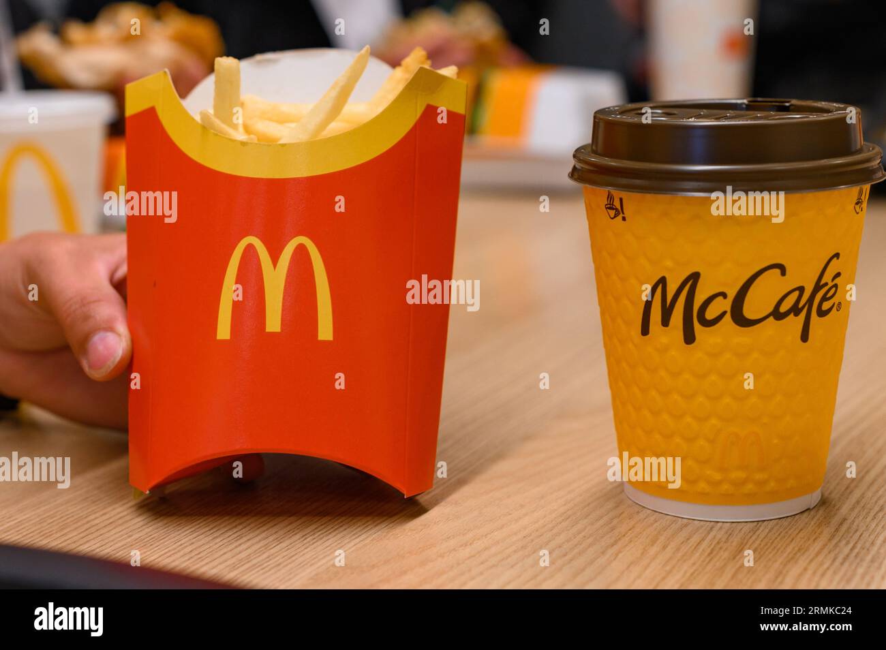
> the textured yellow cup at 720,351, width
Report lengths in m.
Around 0.091m
